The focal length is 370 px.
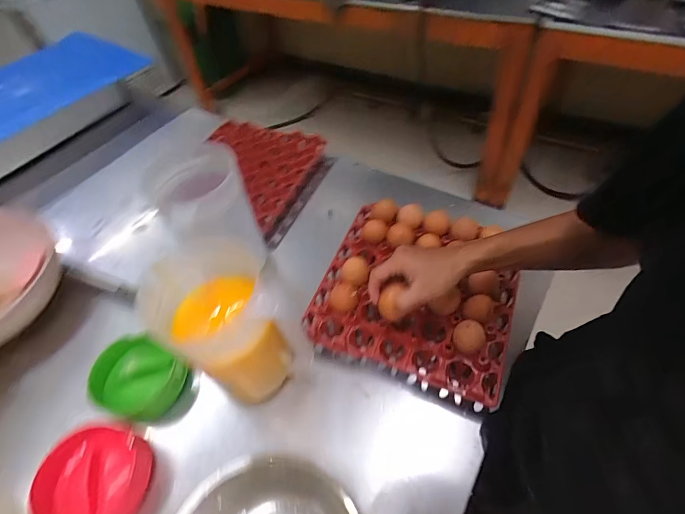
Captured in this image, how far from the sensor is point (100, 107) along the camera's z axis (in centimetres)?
100.5

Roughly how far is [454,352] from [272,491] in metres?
0.286

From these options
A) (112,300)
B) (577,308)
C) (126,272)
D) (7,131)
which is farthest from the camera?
(7,131)

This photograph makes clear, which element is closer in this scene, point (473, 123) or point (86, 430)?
point (86, 430)

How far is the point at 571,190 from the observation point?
90.58 inches

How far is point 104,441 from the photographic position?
492 mm

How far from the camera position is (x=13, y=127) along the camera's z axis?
3.732 ft

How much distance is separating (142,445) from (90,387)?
0.359 feet

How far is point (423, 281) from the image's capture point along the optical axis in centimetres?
43.8

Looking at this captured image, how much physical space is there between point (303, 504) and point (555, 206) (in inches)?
71.07

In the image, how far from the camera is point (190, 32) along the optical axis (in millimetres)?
2036

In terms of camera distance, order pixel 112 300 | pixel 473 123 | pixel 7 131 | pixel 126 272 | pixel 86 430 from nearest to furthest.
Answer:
pixel 86 430 < pixel 112 300 < pixel 126 272 < pixel 7 131 < pixel 473 123

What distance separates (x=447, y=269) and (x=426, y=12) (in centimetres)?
159.9

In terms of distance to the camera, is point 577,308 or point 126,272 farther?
point 126,272

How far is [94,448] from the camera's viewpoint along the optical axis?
1.577ft

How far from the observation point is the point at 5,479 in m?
0.497

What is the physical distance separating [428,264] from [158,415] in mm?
436

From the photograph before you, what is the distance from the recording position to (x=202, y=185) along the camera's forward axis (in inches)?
23.57

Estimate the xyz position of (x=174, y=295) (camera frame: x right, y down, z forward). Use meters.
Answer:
(-0.194, 0.045, 0.428)

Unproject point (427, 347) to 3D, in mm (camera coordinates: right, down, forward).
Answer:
(122, 129, 530)

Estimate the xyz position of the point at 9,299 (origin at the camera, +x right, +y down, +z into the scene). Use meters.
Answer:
(-0.580, 0.074, 0.647)

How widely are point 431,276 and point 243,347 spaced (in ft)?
0.773

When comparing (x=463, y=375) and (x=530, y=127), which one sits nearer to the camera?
(x=463, y=375)
